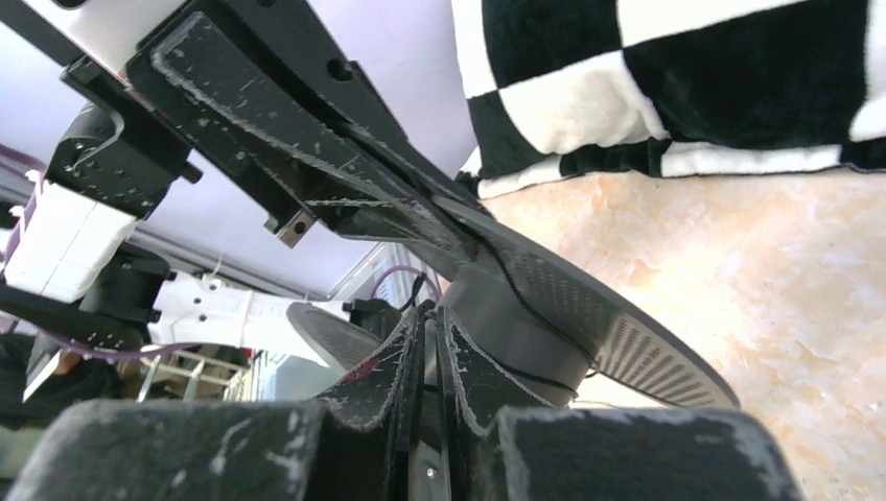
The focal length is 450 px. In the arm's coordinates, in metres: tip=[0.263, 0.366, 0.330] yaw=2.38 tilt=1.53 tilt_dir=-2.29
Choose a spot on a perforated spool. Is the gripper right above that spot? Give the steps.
Perforated spool: pixel (640, 355)
Spot straight below the gripper: (540, 370)
Offset right in the picture ≈ 0.040 m
Offset up in the picture ≈ -0.004 m
Picture right, in the arm's axes = (cos(yaw), sin(yaw)) = (cos(2.38), sin(2.38)) = (-0.724, 0.690)
Picture up, in the arm's axes = (-sin(yaw), cos(yaw)) = (-0.690, -0.724)
Move = offset right · picture right + offset up · picture up = 0.040 · (-0.724, 0.690) + (-0.004) · (-0.690, -0.724) = (-0.026, 0.030) m
New position = tip + move = (0.263, 0.366) + (-0.026, 0.030) = (0.237, 0.396) m
Distance to move = √((-0.026)² + 0.030²) = 0.040 m
Lined up (within 0.02 m)? 0.040 ≥ 0.02, so no
